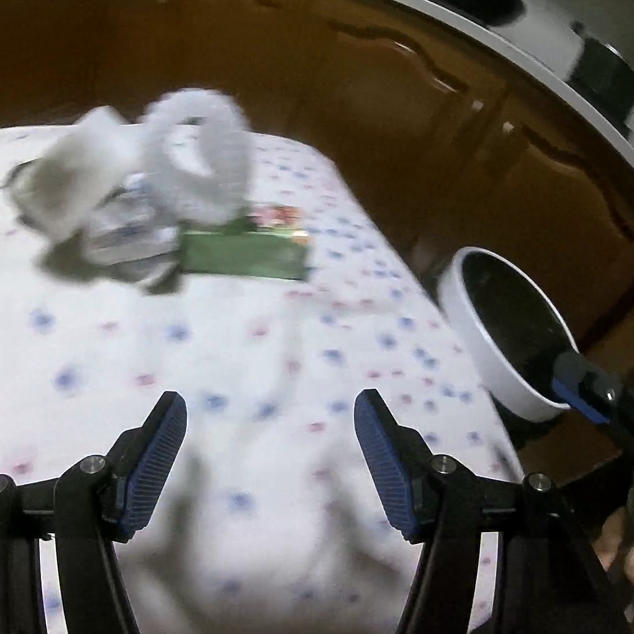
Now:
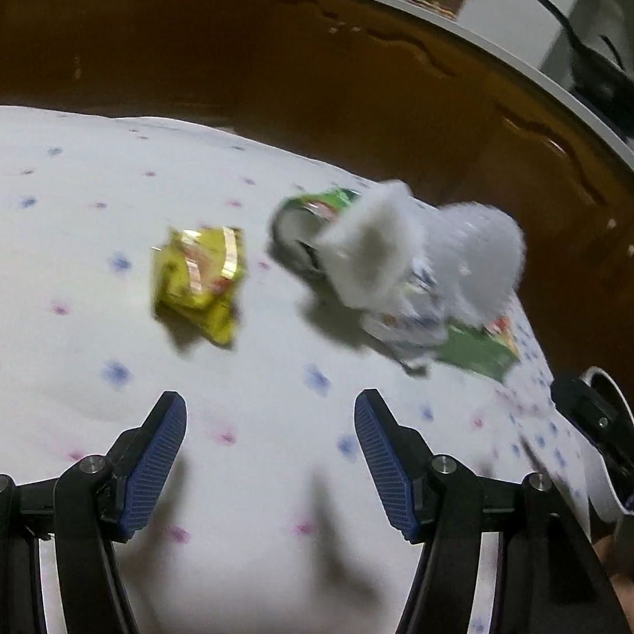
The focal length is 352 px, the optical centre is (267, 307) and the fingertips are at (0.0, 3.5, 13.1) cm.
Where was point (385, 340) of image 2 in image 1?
[109, 265]
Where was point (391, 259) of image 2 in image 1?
[83, 182]
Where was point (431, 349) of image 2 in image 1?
[164, 260]
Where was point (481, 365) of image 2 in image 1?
[262, 266]
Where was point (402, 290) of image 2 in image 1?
[97, 208]
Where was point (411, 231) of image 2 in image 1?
[117, 152]
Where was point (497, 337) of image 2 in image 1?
[276, 230]
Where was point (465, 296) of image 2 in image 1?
[191, 194]
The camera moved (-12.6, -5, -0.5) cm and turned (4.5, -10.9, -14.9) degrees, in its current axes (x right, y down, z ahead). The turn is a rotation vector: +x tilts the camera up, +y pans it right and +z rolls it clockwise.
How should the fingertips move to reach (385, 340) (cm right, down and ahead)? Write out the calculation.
Same point in image 1: (109, 265)
Lens distortion: too large to triangulate
Depth ≈ 21.9 cm
Right of the camera ≈ 7.7 cm
Down from the camera ≈ 2.2 cm
From the fingertips = (right, down, depth) - fingertips = (7.7, 2.2, 21.9) - (0.0, 3.5, 13.1) = (7.7, -1.3, 8.8) cm
Between the fingers? no
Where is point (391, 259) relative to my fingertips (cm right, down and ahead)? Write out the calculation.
Same point in image 1: (83, 182)
Lens distortion: too large to triangulate
Depth ≈ 20.0 cm
Right of the camera ≈ 7.4 cm
Down from the camera ≈ -2.9 cm
From the fingertips = (right, down, depth) - fingertips = (7.4, -2.9, 20.0) - (0.0, 3.5, 13.1) = (7.4, -6.4, 6.9) cm
Between the fingers? no
